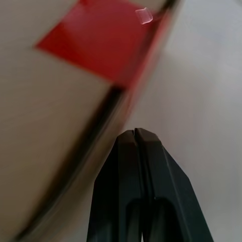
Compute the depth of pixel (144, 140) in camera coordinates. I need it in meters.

Approximately 0.074 m

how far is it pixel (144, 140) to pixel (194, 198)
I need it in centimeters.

Approximately 2.6 cm

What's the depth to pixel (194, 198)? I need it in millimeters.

Approximately 60 mm

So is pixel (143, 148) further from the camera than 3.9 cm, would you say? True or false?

True

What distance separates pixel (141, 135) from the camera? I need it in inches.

Approximately 3.2 in

